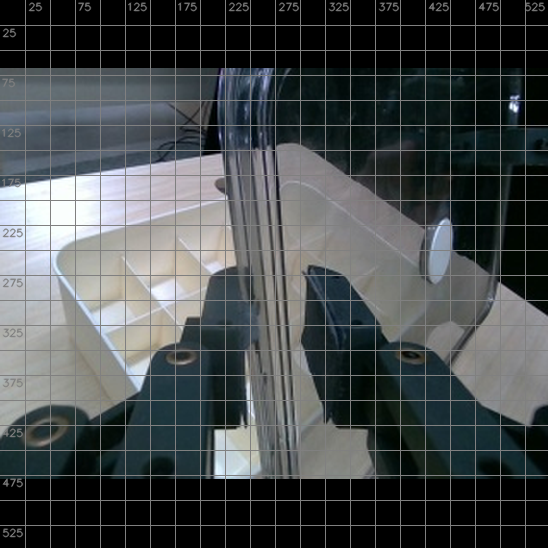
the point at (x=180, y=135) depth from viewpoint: 76.5 in
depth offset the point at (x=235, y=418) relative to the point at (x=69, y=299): -6.2 in
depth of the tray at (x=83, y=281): 11.1 in
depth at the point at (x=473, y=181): 10.6 in
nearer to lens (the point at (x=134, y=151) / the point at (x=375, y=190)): the point at (x=375, y=190)
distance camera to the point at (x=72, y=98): 53.6 in
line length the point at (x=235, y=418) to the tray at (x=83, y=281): 9.8 in
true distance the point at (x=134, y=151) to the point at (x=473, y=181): 67.7 in
